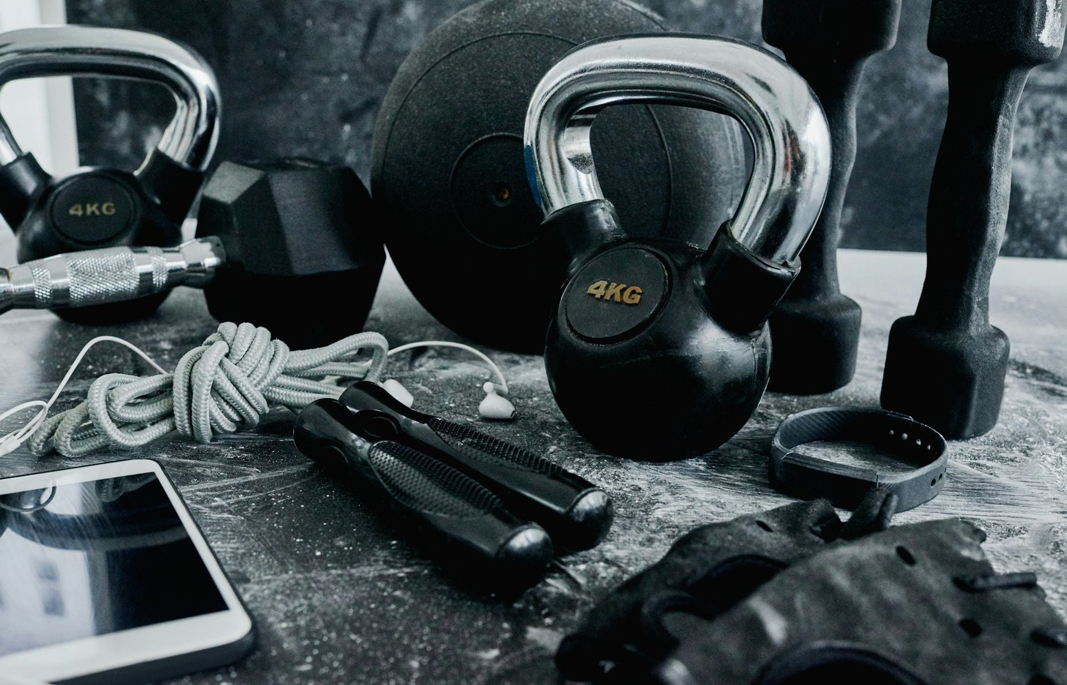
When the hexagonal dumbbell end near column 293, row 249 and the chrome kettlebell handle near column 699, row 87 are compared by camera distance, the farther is the hexagonal dumbbell end.
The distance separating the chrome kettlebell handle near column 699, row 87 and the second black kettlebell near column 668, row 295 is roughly 9 cm.
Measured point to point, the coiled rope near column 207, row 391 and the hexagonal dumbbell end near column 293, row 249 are 15 cm apart.
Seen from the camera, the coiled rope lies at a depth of 68 cm.
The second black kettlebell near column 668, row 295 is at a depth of 65 cm.
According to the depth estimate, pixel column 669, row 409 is 65 cm from the camera.
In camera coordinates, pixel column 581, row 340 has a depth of 66 cm.
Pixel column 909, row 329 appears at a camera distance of 72 cm.
